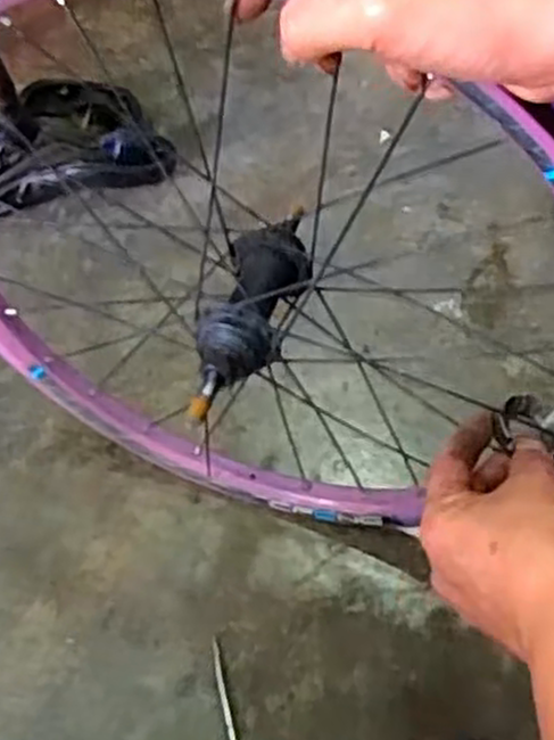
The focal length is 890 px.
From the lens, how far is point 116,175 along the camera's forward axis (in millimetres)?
742

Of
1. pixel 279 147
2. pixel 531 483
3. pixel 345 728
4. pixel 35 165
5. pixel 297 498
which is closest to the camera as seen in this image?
pixel 531 483

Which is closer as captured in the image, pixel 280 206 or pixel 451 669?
pixel 451 669

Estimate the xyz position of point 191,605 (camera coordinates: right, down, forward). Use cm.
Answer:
(-5.8, 15.9, 62.7)

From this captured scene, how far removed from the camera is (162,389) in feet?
2.303

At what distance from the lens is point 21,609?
0.626 meters

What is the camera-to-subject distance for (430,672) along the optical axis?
60.4cm

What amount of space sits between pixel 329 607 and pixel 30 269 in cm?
37.6

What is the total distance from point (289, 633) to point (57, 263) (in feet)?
1.201

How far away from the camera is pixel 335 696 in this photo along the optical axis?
592mm

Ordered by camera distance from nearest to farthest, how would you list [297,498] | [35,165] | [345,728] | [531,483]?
1. [531,483]
2. [345,728]
3. [297,498]
4. [35,165]

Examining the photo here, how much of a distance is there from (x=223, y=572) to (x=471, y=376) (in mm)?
245

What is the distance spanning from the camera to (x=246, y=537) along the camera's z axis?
2.135 feet

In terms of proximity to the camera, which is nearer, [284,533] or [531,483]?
[531,483]

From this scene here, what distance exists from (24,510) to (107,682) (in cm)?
13.6

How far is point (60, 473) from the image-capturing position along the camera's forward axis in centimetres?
67.3

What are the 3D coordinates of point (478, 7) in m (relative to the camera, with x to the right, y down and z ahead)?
(0.067, -0.121, 0.286)

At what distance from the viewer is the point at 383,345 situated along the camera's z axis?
72.7 centimetres

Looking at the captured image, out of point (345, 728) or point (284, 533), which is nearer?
point (345, 728)

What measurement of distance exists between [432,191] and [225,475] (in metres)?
0.337

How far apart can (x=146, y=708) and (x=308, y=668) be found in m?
0.107

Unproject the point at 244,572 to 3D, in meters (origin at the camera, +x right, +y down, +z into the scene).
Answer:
(-0.023, 0.140, 0.639)

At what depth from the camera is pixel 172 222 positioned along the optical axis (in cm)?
79.4
